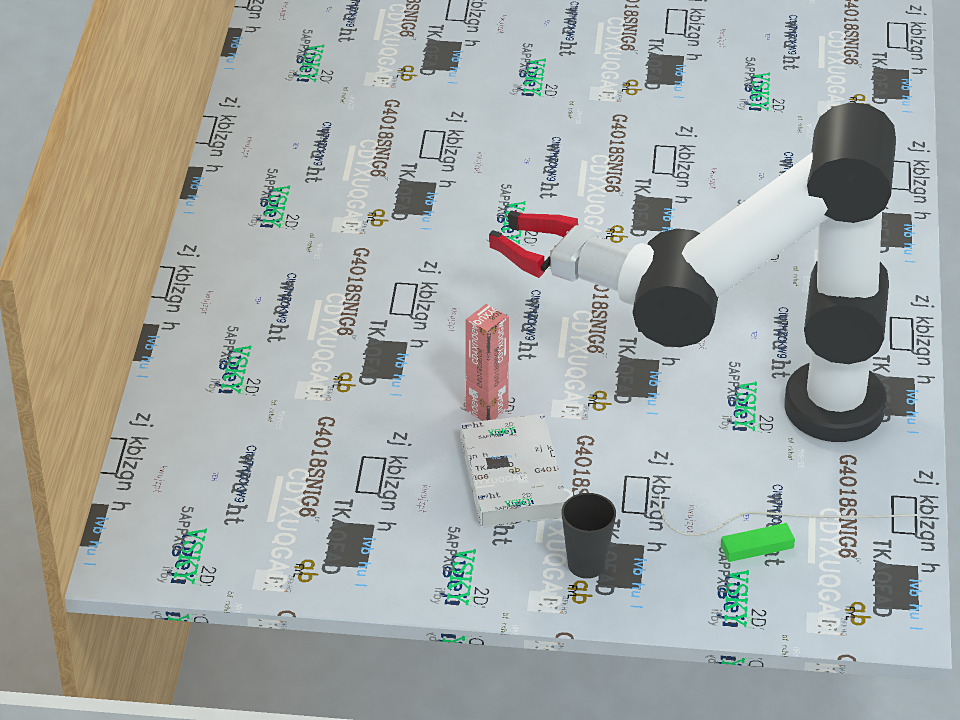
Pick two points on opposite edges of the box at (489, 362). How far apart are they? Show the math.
Actual size ≈ 5.9 cm
Opposite edges: (466, 362), (508, 362)
Size in the image = 508 − 466 = 42 px
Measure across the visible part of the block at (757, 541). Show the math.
Actual size ≈ 9.9 cm
Opposite edges: (723, 549), (792, 534)
Size in the image = √((792 − 723)² + (549 − 534)²) = 71 px
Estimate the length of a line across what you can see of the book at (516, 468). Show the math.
Actual size ≈ 12.3 cm
Opposite edges: (470, 479), (555, 460)
Size in the image = √((555 − 470)² + (479 − 460)²) = 87 px
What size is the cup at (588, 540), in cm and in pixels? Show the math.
Actual size ≈ 11.5 cm
Opposite edges: (588, 493), (588, 578)
Size in the image = 578 − 493 = 85 px
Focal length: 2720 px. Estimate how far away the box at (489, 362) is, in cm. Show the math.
Depth = focal length × actual size / size in the image = 2720 × 5.9 / 42 = 382.1 cm
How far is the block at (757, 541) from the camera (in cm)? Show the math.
Depth = focal length × actual size / size in the image = 2720 × 9.9 / 71 = 379.3 cm
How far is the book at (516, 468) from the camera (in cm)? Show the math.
Depth = focal length × actual size / size in the image = 2720 × 12.3 / 87 = 384.6 cm
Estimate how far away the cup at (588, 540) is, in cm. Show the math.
Depth = focal length × actual size / size in the image = 2720 × 11.5 / 85 = 368.0 cm
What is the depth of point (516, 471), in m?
3.766
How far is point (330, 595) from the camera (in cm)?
364.1
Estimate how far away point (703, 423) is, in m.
3.880
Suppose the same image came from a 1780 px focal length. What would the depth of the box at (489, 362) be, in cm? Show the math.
Depth = focal length × actual size / size in the image = 1780 × 5.9 / 42 = 250.0 cm
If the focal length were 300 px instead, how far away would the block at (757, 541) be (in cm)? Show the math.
Depth = focal length × actual size / size in the image = 300 × 9.9 / 71 = 41.8 cm
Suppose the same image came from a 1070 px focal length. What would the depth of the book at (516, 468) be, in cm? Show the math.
Depth = focal length × actual size / size in the image = 1070 × 12.3 / 87 = 151.3 cm
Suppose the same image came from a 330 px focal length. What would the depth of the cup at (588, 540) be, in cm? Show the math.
Depth = focal length × actual size / size in the image = 330 × 11.5 / 85 = 44.6 cm
